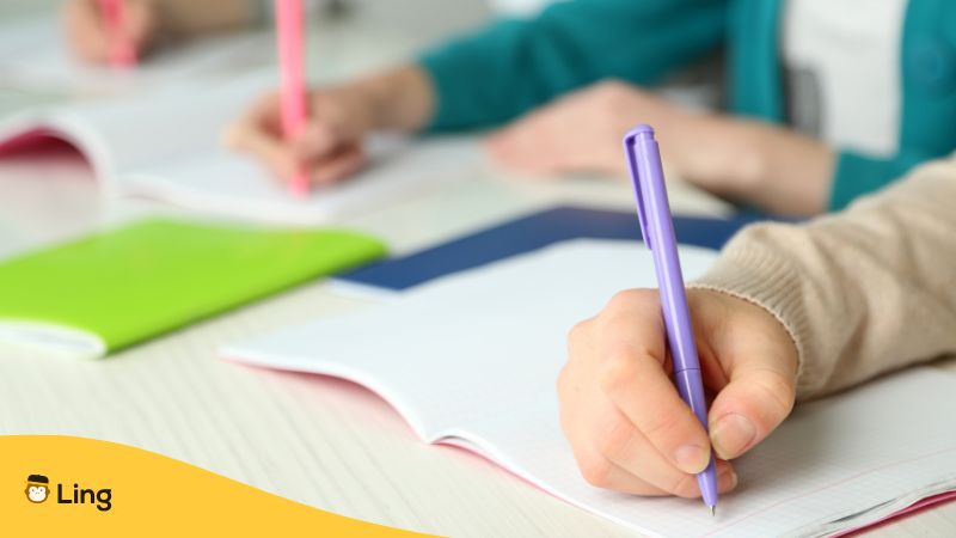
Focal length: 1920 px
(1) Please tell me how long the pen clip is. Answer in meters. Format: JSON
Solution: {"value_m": 0.041}
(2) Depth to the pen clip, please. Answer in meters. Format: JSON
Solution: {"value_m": 0.683}
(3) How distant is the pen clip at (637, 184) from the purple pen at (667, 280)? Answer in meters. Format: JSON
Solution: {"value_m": 0.038}
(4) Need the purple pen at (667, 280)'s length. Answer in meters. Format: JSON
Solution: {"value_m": 0.140}
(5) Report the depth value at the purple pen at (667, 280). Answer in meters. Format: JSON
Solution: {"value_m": 0.694}
